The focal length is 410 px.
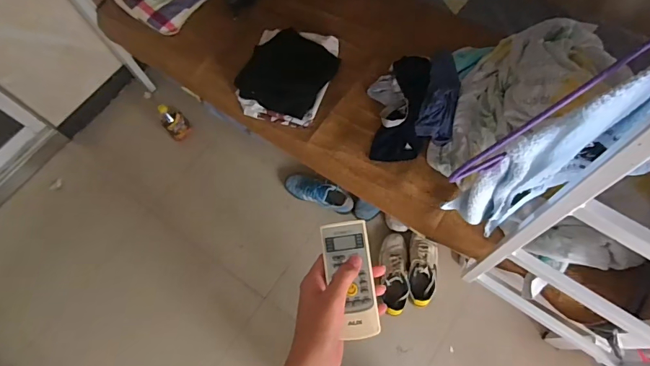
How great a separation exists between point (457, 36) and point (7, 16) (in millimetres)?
1563

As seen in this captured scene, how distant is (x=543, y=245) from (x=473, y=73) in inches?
22.42

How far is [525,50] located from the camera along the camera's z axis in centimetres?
113.8

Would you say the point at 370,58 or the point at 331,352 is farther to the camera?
the point at 370,58

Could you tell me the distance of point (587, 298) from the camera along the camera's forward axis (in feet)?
2.471

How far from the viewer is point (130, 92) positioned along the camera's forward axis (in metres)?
1.997

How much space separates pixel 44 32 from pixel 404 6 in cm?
135.7

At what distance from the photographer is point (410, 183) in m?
1.193

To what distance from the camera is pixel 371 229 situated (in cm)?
160.5

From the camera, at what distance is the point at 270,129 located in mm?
1314

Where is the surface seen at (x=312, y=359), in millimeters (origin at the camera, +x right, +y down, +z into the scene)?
(-12, 182, 430)

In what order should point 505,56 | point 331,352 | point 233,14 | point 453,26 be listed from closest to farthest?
point 331,352 → point 505,56 → point 453,26 → point 233,14

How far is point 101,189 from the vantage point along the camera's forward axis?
6.359 ft

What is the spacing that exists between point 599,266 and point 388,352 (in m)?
0.749

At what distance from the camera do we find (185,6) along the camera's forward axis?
4.916ft

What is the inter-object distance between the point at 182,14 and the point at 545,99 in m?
1.239

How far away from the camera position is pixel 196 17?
1.516m

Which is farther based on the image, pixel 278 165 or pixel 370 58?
pixel 278 165

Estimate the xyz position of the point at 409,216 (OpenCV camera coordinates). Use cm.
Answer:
(25.0, 9.9, 120.0)

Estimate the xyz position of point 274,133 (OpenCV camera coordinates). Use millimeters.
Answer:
(-158, -159, 1316)

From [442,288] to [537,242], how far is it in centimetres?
51.7

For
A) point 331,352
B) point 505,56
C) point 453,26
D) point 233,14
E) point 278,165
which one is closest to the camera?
point 331,352
